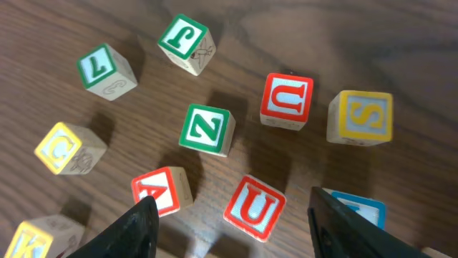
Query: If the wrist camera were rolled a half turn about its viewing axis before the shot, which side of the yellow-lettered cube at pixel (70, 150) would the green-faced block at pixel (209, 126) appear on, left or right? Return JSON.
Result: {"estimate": "left"}
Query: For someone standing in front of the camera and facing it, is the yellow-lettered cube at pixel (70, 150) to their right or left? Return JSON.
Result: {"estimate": "right"}
